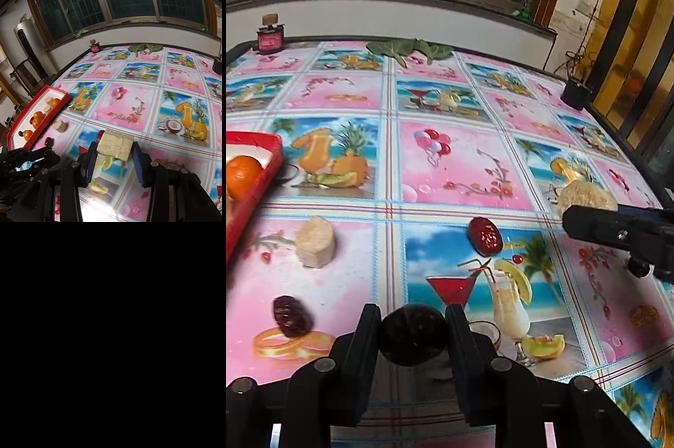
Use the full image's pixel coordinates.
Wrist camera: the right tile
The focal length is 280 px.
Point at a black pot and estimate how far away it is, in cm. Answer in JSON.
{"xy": [577, 92], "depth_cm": 45.8}
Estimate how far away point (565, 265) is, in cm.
21.3
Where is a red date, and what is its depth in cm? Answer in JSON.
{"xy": [485, 236], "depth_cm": 19.5}
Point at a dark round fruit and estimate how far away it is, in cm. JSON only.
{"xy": [411, 335], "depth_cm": 10.4}
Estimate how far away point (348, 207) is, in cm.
21.1
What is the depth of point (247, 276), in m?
0.16
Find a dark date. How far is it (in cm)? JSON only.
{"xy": [292, 317], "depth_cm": 13.9}
